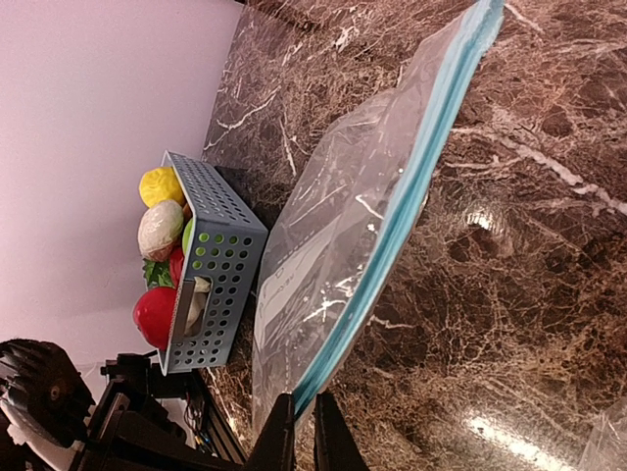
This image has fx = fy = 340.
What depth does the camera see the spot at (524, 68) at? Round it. 14 cm
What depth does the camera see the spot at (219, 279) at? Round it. 33 cm
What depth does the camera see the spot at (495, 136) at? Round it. 15 cm
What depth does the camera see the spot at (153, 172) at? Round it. 41 cm
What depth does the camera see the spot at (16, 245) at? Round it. 49 cm
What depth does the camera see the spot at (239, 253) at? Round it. 33 cm
